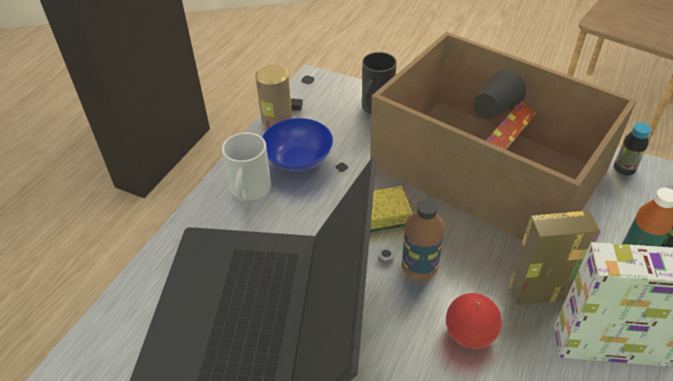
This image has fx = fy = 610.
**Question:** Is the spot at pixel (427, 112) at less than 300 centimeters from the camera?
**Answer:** Yes

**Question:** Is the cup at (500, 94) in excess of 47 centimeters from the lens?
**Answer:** Yes

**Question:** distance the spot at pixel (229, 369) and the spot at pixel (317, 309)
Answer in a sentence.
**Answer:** The 3D distance between the spot at pixel (229, 369) and the spot at pixel (317, 309) comes to 15.5 centimeters.

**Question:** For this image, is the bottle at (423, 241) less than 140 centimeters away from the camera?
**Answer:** Yes

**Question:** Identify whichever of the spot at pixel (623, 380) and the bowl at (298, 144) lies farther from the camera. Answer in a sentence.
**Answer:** Between the spot at pixel (623, 380) and the bowl at (298, 144), the object deeper in the scene is the bowl at (298, 144).

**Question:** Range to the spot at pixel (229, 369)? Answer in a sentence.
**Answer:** The scene depth at the spot at pixel (229, 369) is 89.1 centimeters.

